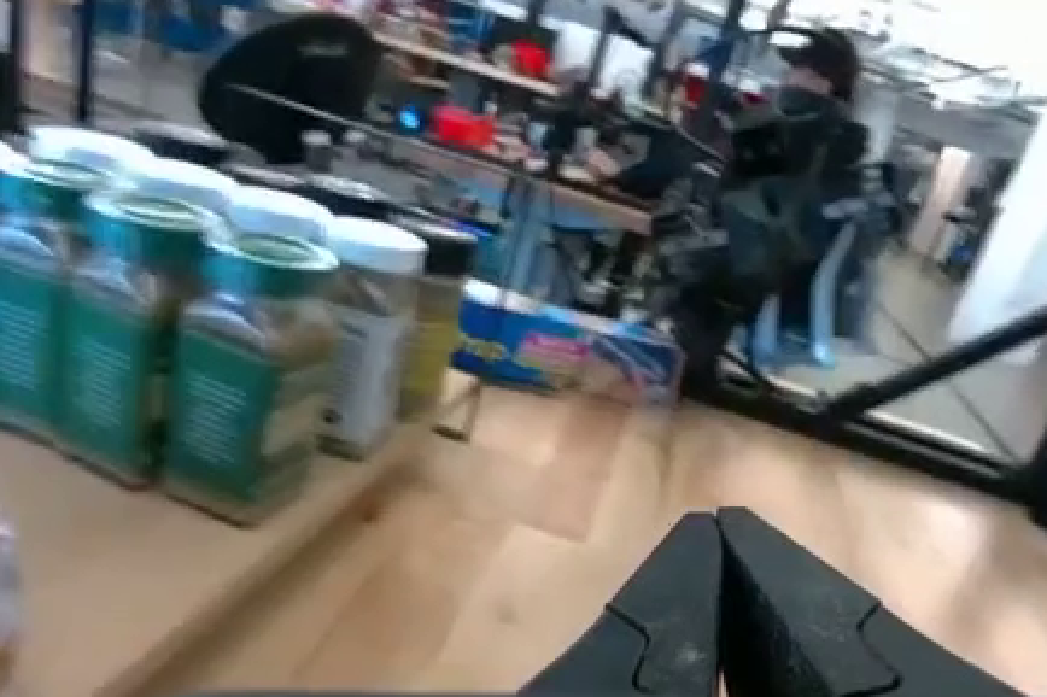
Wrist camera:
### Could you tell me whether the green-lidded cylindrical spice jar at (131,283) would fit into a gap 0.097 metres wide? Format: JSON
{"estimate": true}

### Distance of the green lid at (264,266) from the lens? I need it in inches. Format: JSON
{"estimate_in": 11.3}

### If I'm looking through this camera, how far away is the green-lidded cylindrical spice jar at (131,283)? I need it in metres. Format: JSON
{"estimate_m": 0.287}

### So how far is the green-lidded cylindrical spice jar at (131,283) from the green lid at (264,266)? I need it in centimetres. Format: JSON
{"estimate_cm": 5.0}

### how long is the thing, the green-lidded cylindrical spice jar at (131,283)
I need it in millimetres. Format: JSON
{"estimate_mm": 109}

